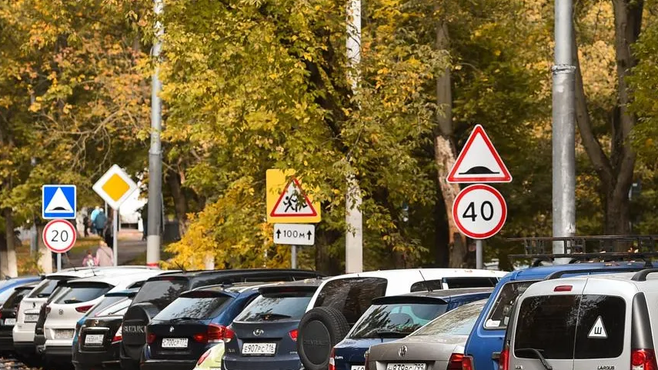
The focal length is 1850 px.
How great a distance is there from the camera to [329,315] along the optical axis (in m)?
18.8

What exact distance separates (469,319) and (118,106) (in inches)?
1223

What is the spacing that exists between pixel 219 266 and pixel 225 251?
1.24 meters

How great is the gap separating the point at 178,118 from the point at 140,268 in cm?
365

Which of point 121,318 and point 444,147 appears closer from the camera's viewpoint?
point 121,318

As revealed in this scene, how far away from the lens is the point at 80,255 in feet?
237

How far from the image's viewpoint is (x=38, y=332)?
29.9m

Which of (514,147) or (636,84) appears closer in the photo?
(636,84)

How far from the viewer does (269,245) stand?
3303 centimetres

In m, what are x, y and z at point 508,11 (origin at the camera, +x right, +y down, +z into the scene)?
(3.94, -3.80, 40.53)

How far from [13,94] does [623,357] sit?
4472cm

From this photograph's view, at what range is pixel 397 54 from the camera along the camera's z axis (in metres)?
28.2

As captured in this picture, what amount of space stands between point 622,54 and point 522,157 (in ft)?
38.0

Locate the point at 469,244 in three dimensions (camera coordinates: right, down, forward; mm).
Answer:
(3130, 1324, 41198)

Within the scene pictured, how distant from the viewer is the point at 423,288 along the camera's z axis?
18.5m

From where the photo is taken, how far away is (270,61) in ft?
86.4

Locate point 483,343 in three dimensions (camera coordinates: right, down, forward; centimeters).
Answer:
(128, 131, 1527)

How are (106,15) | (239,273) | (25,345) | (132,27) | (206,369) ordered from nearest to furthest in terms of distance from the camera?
1. (206,369)
2. (239,273)
3. (25,345)
4. (132,27)
5. (106,15)

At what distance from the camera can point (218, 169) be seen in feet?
102

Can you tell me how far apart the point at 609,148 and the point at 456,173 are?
29.5m

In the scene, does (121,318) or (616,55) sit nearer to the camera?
(121,318)

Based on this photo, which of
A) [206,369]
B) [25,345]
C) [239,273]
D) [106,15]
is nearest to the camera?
[206,369]

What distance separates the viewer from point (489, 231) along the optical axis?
20.7 metres
